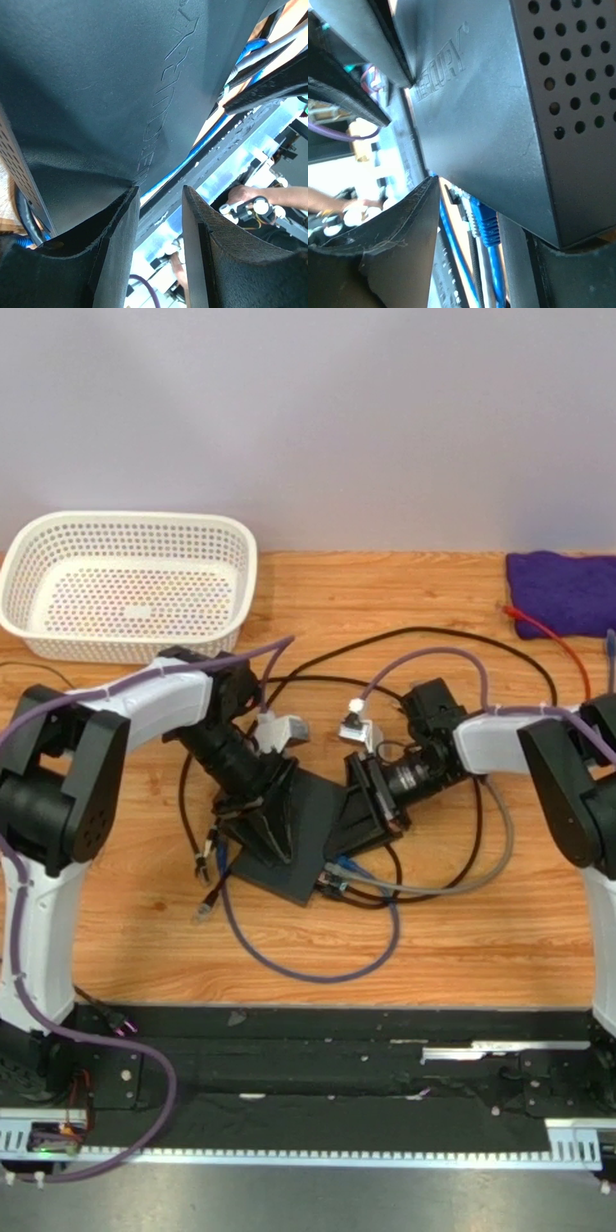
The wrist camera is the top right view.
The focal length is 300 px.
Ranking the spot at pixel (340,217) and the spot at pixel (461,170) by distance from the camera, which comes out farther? the spot at pixel (340,217)
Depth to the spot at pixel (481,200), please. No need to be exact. ~10 centimeters
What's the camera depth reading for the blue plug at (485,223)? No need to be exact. ~14 centimeters
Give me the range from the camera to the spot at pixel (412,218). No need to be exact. ~9 centimeters
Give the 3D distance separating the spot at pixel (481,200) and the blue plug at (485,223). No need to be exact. ~4 centimeters
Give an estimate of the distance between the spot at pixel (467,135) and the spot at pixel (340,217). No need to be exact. ~91 centimeters
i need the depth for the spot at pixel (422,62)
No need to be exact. ~14 centimeters
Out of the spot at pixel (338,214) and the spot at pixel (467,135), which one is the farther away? the spot at pixel (338,214)
